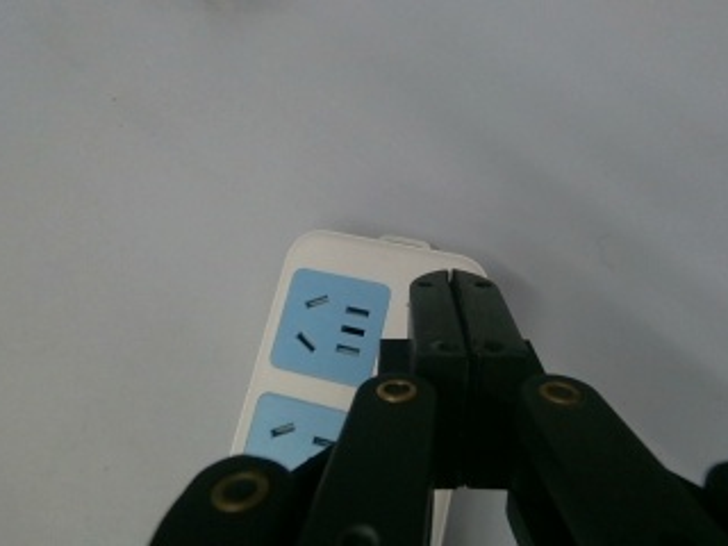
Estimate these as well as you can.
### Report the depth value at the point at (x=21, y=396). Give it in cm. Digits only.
21.0

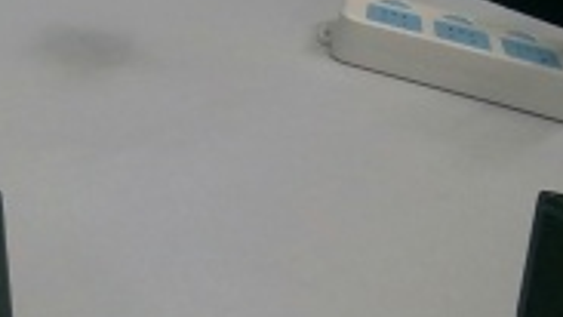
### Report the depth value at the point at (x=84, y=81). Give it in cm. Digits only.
32.3

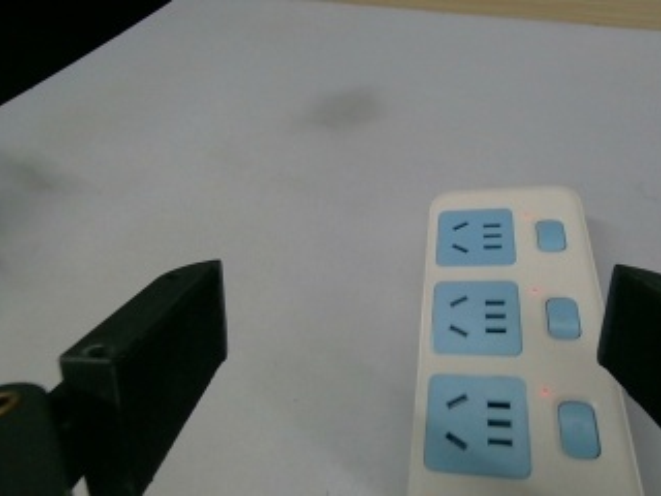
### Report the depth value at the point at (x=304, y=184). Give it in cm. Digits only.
30.1

